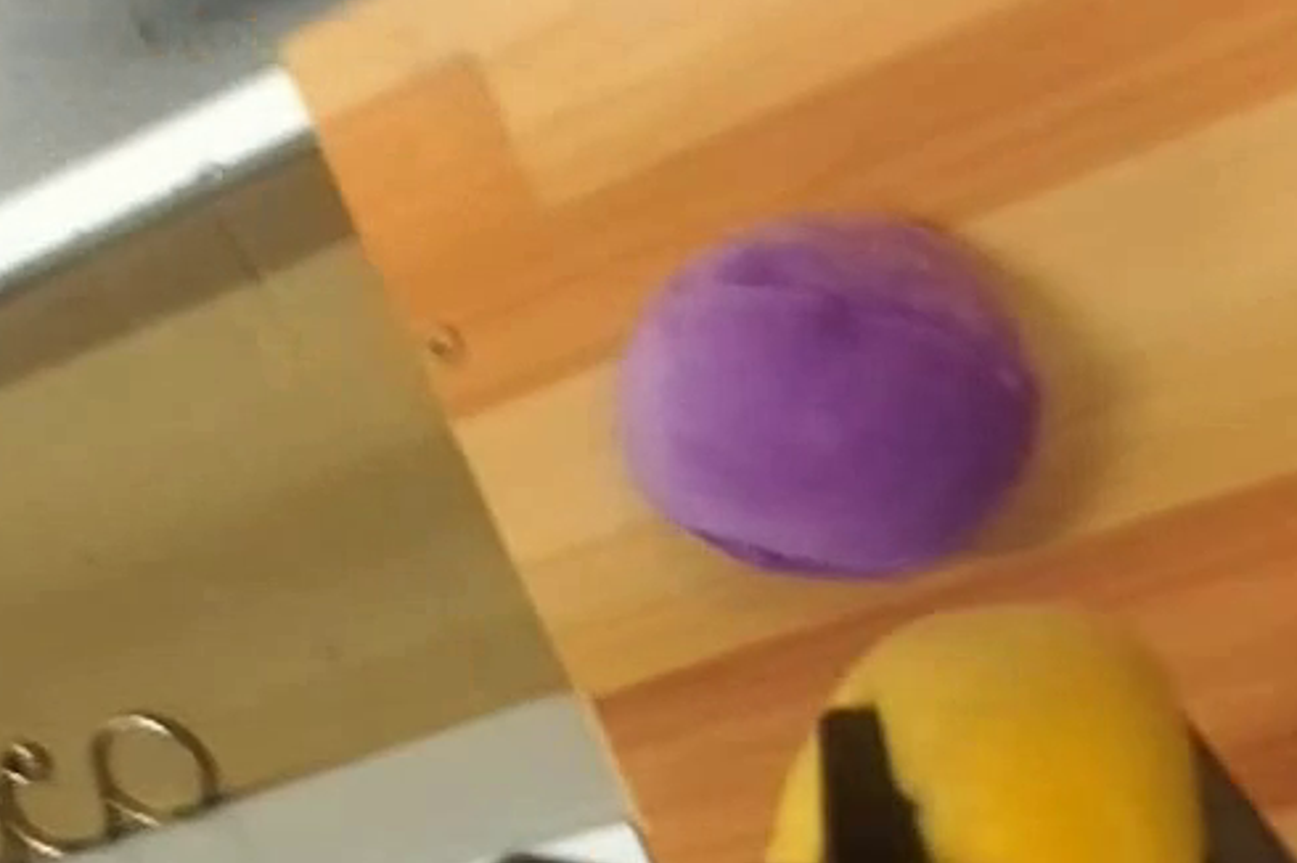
Prompt: Does the purple ball seen at (827, 379) stretch wider than 5cm? Reply YES or NO.
Response: YES

Prompt: I'd like the distance from the camera to the purple ball seen at (827, 379). Answer in centimetres.
Response: 29.7

